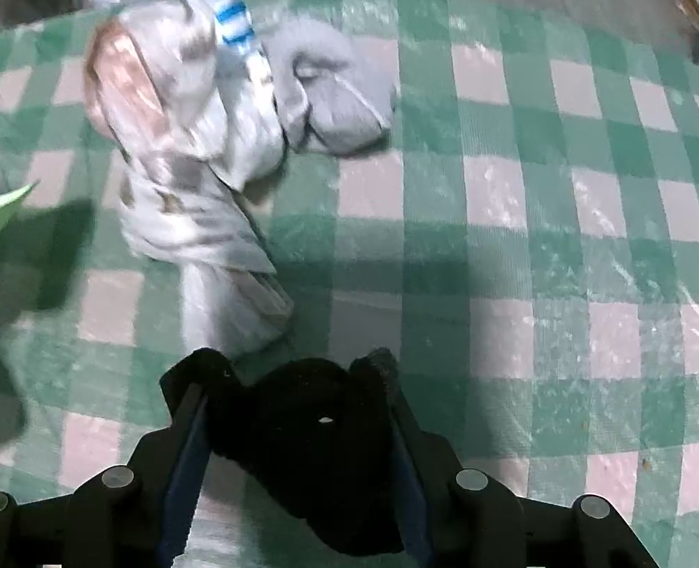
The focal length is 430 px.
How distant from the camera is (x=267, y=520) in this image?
15.0 cm

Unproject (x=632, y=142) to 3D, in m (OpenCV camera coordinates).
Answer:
(0.165, -0.079, 0.200)

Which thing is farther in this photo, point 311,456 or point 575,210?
point 575,210

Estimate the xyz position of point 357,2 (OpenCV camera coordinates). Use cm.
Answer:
(0.9, -15.7, 20.6)

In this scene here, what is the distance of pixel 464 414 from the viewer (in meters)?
0.169

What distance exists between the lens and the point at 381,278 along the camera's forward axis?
0.608 feet

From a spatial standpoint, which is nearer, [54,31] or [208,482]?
[208,482]

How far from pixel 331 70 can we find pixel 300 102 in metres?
0.019

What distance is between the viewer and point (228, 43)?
16.1 cm

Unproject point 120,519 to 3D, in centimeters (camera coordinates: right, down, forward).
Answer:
(-4.0, 4.3, 6.2)

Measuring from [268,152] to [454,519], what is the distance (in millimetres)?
146

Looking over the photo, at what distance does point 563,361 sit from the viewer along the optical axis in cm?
17.4

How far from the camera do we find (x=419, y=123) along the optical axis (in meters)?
0.203

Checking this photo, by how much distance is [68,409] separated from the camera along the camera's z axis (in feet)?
0.520

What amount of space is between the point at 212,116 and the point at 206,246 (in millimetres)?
47

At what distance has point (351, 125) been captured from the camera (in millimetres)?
166

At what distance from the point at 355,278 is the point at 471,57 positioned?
0.140 m

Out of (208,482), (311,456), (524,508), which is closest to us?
(524,508)

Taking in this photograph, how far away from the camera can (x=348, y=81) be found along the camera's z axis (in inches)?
6.30

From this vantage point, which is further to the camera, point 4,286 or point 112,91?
point 4,286

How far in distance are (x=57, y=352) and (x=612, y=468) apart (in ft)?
0.859

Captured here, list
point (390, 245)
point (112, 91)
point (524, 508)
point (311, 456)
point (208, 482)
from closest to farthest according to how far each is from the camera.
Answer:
1. point (524, 508)
2. point (311, 456)
3. point (112, 91)
4. point (208, 482)
5. point (390, 245)

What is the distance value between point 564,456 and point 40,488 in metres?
0.235
